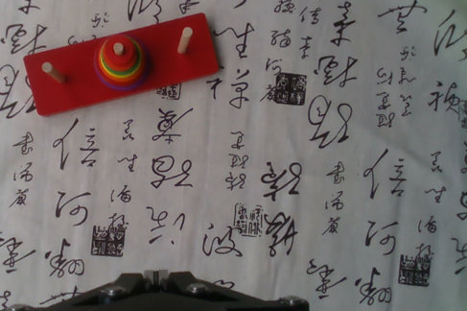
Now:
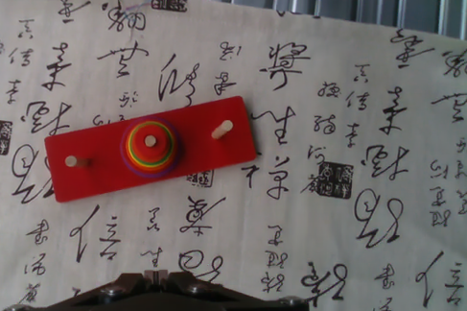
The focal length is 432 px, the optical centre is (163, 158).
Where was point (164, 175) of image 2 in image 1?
[135, 87]
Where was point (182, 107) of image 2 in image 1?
[150, 25]
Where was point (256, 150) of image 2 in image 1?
[219, 64]
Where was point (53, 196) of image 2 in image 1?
[35, 111]
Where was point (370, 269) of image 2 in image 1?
[322, 166]
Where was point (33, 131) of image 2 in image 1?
[12, 52]
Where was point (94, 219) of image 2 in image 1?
[74, 131]
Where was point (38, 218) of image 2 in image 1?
[23, 131]
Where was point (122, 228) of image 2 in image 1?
[100, 139]
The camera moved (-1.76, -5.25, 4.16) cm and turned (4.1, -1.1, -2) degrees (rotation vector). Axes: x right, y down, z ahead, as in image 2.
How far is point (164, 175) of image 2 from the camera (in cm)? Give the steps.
Match in image 1: (135, 87)
Lens distortion: small
With the camera's turn undone = (135, 87) rotated by (-4.1, 1.1, 2) degrees = (145, 118)
Disparity in y = 118 - 175 = -57 px
Pixels from centre = 118 - 158 = -40 px
Depth = (focal length × move down - pixels from centre × move ahead) / disparity = (432 × (-5.25) - (-40) × 4.16) / (-57) = (-2268 - (-166.4)) / (-57) = -2101.6 / (-57) = 36.9 cm
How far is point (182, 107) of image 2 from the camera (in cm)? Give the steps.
Match in image 1: (150, 25)
Lens distortion: small
With the camera's turn undone = (150, 25) rotated by (-4.1, 1.1, 2) degrees = (162, 58)
Disparity in y = 58 - 107 = -49 px
Pixels from centre = 58 - 158 = -100 px
Depth = (focal length × move down - pixels from centre × move ahead) / disparity = (432 × (-5.25) - (-100) × 4.16) / (-49) = (-2268 - (-416)) / (-49) = -1852 / (-49) = 37.8 cm
